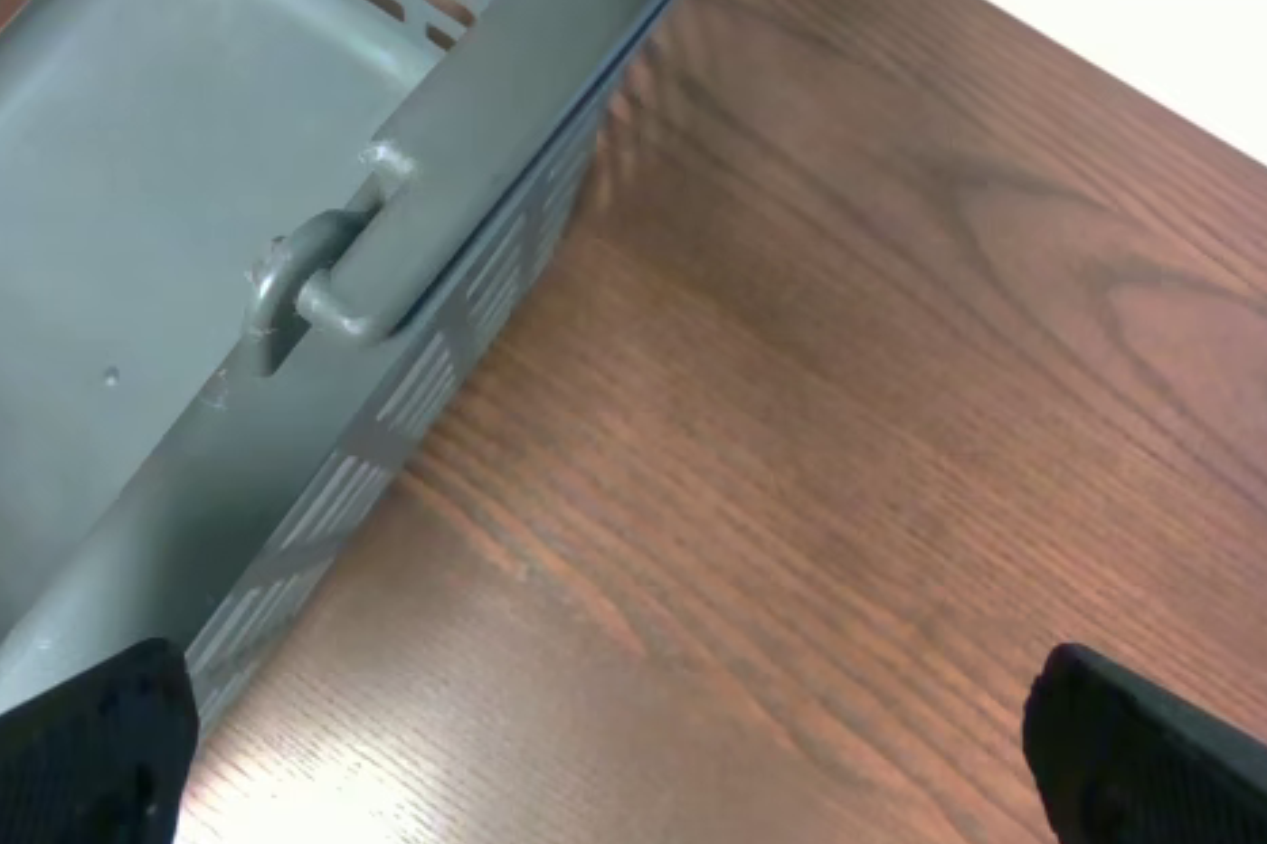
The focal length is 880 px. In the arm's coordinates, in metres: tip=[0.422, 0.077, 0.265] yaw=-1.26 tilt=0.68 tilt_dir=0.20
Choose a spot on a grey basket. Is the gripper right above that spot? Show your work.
Grey basket: pixel (147, 218)
Spot straight below the gripper: (542, 610)
Error right in the picture ≈ -0.174 m
Error up in the picture ≈ 0.162 m
Picture right, in the arm's axes = (cos(yaw), sin(yaw)) = (cos(-1.26), sin(-1.26)) = (0.306, -0.952)
Picture up, in the arm's axes = (-sin(yaw), cos(yaw)) = (0.952, 0.306)
Move = error right · picture right + error up · picture up = -0.174 · (0.306, -0.952) + 0.162 · (0.952, 0.306) = (0.101, 0.215) m
Target = tip + move = (0.422, 0.077) + (0.101, 0.215) = (0.523, 0.292) m
Distance to move = √(0.101² + 0.215²) = 0.238 m
Lined up (within 0.02 m)? 0.238 ≥ 0.02, so no
